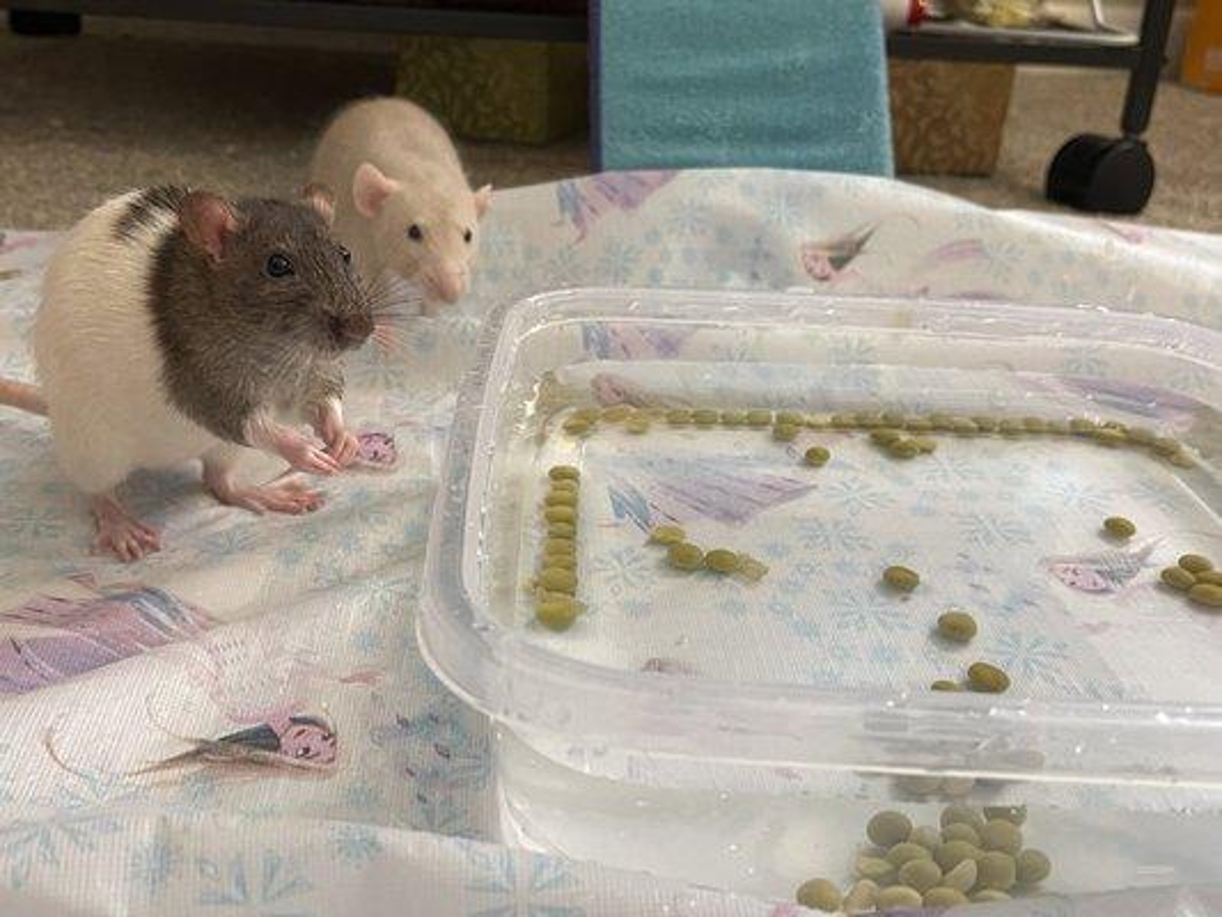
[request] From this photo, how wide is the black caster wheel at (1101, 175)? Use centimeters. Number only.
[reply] 5.2
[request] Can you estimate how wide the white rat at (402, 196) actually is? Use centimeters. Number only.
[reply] 5.3
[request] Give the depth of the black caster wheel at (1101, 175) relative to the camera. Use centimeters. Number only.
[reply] 108.5
